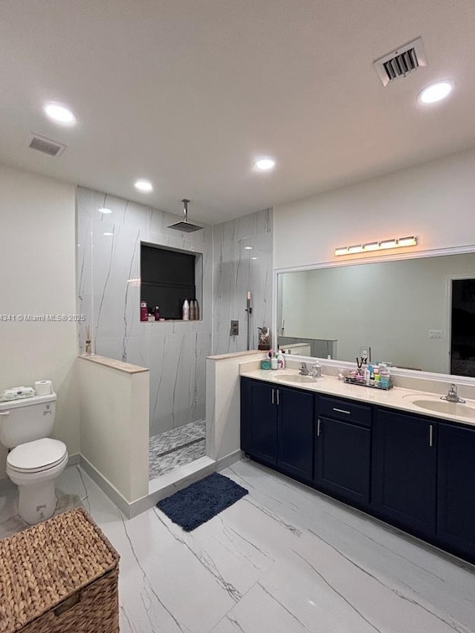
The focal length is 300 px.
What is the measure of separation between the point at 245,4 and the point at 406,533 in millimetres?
2984

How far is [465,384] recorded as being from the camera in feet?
6.87

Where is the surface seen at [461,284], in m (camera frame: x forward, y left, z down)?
(2.15, -1.66, -0.24)

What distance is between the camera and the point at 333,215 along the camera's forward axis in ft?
9.34

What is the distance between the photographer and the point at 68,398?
2.82 m

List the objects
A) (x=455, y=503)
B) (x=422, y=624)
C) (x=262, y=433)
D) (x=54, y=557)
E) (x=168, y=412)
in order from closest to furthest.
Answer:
(x=54, y=557) < (x=422, y=624) < (x=455, y=503) < (x=262, y=433) < (x=168, y=412)

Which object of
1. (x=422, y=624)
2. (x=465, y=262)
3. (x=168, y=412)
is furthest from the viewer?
(x=168, y=412)

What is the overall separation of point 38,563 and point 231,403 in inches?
74.1

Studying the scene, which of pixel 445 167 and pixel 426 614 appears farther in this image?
pixel 445 167

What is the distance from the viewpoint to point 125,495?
2.18 metres

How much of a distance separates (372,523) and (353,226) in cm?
237

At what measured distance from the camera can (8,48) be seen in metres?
1.36

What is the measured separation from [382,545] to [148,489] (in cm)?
164

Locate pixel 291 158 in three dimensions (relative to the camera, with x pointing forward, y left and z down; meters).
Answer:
(2.28, -0.42, -1.22)

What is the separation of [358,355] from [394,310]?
50cm

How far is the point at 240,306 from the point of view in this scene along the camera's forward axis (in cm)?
371

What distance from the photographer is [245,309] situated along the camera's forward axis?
3640 mm

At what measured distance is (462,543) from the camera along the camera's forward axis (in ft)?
5.49

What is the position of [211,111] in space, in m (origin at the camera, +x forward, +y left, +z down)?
(1.76, 0.15, -1.21)

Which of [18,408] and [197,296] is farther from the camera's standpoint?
[197,296]

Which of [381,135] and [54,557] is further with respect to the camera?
[381,135]

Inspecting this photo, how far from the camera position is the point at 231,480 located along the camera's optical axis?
100 inches

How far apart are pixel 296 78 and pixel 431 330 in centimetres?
196
